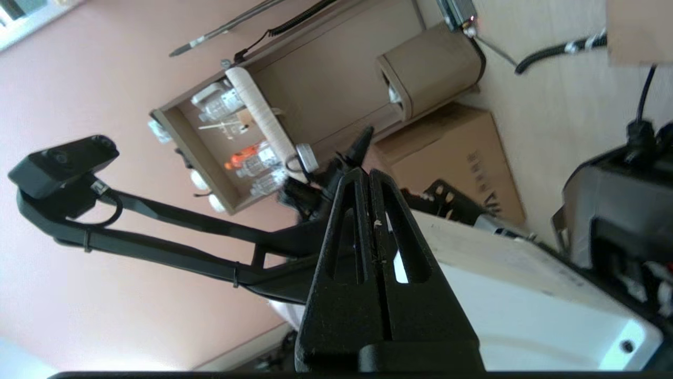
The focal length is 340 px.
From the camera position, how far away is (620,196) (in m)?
0.42

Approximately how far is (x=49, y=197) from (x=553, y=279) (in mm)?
432

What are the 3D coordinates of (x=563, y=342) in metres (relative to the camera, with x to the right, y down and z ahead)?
(0.191, 0.129, 0.286)

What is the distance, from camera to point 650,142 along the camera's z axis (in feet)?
1.38

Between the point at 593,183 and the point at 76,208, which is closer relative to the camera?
the point at 76,208

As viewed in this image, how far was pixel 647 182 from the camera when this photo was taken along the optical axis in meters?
0.39

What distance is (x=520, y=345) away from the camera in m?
0.28

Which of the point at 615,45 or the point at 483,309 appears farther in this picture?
the point at 615,45

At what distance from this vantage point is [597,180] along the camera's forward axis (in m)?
0.45

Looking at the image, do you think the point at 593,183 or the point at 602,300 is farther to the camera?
the point at 593,183

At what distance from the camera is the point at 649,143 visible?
0.42 metres

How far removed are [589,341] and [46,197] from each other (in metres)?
0.45

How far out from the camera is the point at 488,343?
0.924 feet

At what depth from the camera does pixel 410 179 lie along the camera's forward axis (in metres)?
1.08

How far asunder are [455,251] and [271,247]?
18.2 cm

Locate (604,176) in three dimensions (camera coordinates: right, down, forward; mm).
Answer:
(344, -17, 436)

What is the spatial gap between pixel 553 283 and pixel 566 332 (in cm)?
4.1

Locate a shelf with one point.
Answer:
(252,126)
